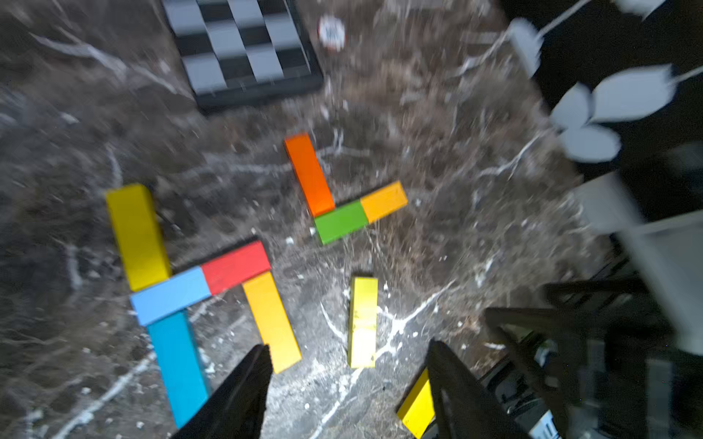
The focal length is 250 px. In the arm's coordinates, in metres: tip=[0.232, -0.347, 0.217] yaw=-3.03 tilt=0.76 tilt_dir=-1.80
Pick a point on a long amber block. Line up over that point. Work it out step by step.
Long amber block: at (271, 321)
Where the gripper would land: (292, 303)
Gap right in the image: about -0.022 m
Gap up in the image: about -0.014 m
Image right, in the arm's axes = (cos(yaw), sin(yaw)) = (cos(-3.03), sin(-3.03)) = (-0.994, -0.111)
Image up, in the arm's axes = (-sin(yaw), cos(yaw)) = (0.111, -0.994)
Move = gap right * image right + gap up * image up = -0.022 * (-0.994, -0.111) + (-0.014) * (0.111, -0.994) = (0.020, 0.016) m
New position = tip + move = (0.232, -0.347) + (0.020, 0.016) = (0.252, -0.331) m
Distance to move = sqrt(0.020^2 + 0.016^2) = 0.026 m
Lined up to begin with (within 0.02 m)? 0.026 >= 0.02, so no
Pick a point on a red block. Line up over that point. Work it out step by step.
Red block: at (235, 267)
Where the gripper would land: (292, 303)
Gap right in the image: about -0.060 m
Gap up in the image: about 0.035 m
Image right, in the arm's axes = (cos(yaw), sin(yaw)) = (cos(-3.03), sin(-3.03)) = (-0.994, -0.111)
Image up, in the arm's axes = (-sin(yaw), cos(yaw)) = (0.111, -0.994)
Move = gap right * image right + gap up * image up = -0.060 * (-0.994, -0.111) + 0.035 * (0.111, -0.994) = (0.064, -0.028) m
New position = tip + move = (0.232, -0.347) + (0.064, -0.028) = (0.296, -0.375) m
Distance to move = sqrt(0.064^2 + (-0.028)^2) = 0.070 m
Lined up to begin with (within 0.02 m)? 0.070 >= 0.02, so no
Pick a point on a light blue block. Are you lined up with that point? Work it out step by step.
Light blue block: at (170, 294)
Where the gripper would land: (292, 303)
Gap right in the image: about -0.114 m
Gap up in the image: about 0.012 m
Image right, in the arm's axes = (cos(yaw), sin(yaw)) = (cos(-3.03), sin(-3.03)) = (-0.994, -0.111)
Image up, in the arm's axes = (-sin(yaw), cos(yaw)) = (0.111, -0.994)
Move = gap right * image right + gap up * image up = -0.114 * (-0.994, -0.111) + 0.012 * (0.111, -0.994) = (0.115, 0.001) m
New position = tip + move = (0.232, -0.347) + (0.115, 0.001) = (0.347, -0.346) m
Distance to move = sqrt(0.115^2 + 0.001^2) = 0.115 m
Lined up (within 0.02 m)? 0.115 >= 0.02, so no
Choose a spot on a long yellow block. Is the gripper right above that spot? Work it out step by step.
Long yellow block: at (137, 238)
Where the gripper would land: (292, 303)
Gap right in the image: about -0.147 m
Gap up in the image: about 0.059 m
Image right, in the arm's axes = (cos(yaw), sin(yaw)) = (cos(-3.03), sin(-3.03)) = (-0.994, -0.111)
Image up, in the arm's axes = (-sin(yaw), cos(yaw)) = (0.111, -0.994)
Move = gap right * image right + gap up * image up = -0.147 * (-0.994, -0.111) + 0.059 * (0.111, -0.994) = (0.153, -0.042) m
New position = tip + move = (0.232, -0.347) + (0.153, -0.042) = (0.385, -0.389) m
Distance to move = sqrt(0.153^2 + (-0.042)^2) = 0.159 m
Lined up (within 0.02 m)? 0.159 >= 0.02, so no
